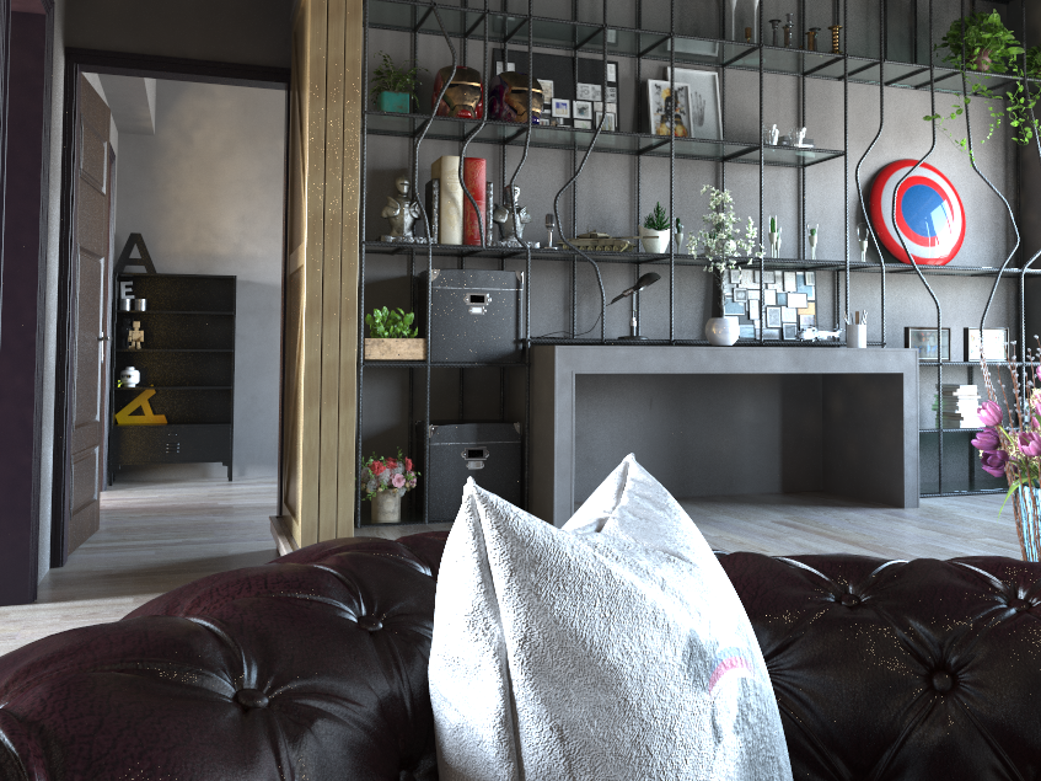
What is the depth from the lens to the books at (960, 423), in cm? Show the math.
Edge pixels: (941, 424), (983, 424)
Actual span parallel to the image plane ≈ 26.2 cm
Span in pixels = 983 - 941 = 42 px
Focal length ≈ 1090 px
Depth = focal length · actual span / span in pixels = 1090 · 26.2 / 42 = 680.0 cm
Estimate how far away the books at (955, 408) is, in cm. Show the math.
Edge pixels: (930, 406), (980, 406)
Actual span parallel to the image plane ≈ 31.1 cm
Span in pixels = 980 - 930 = 50 px
Depth = focal length · actual span / span in pixels = 1090 · 31.1 / 50 = 678.0 cm
